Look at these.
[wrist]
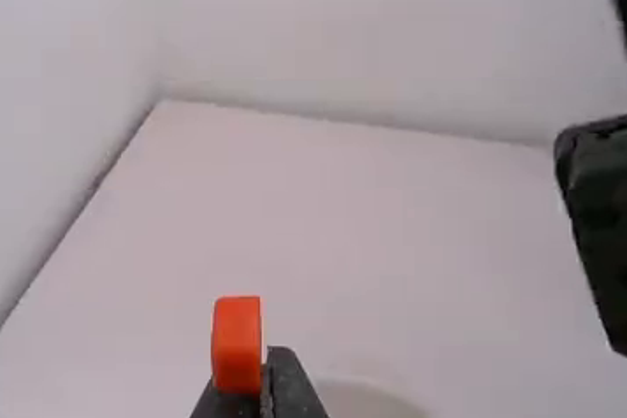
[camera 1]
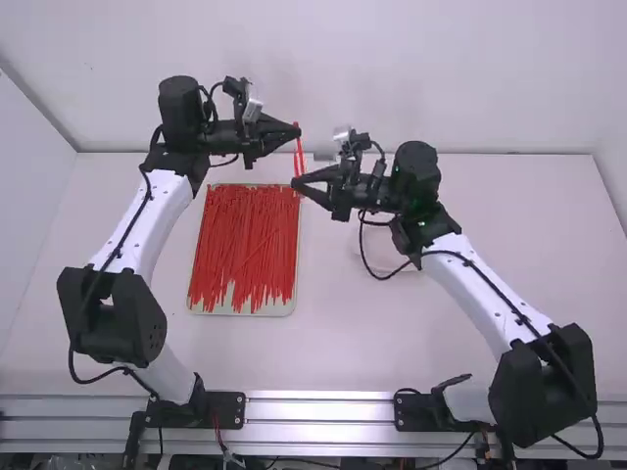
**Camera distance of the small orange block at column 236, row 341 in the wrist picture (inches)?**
3.0 inches

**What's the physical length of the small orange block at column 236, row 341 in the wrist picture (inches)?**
0.4 inches

